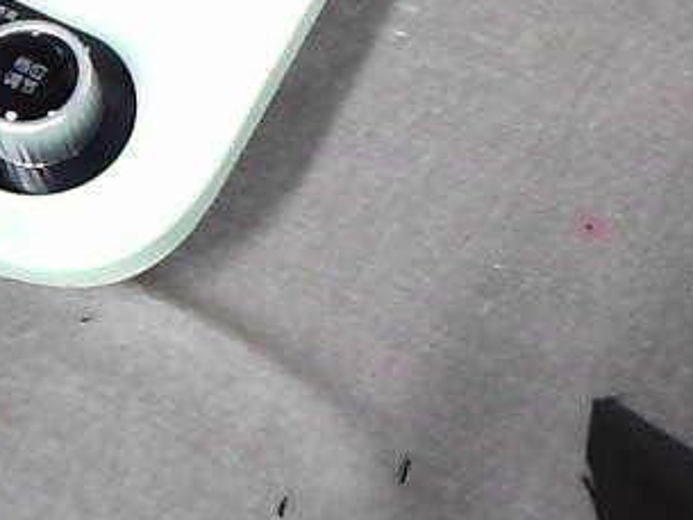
- depth reading for point column 628, row 375 (mm): 322
- which nearer point column 201, row 262 vs point column 82, row 278: point column 82, row 278
- point column 255, row 305 or point column 82, row 114 in front: point column 82, row 114
- point column 103, row 137 observed depth (mm): 265
- point column 82, row 278 → point column 255, row 305 length (mm): 68
- point column 376, row 466 observed depth (mm): 305
- straight-line distance point column 103, row 137 to point column 376, row 466 (mm): 124
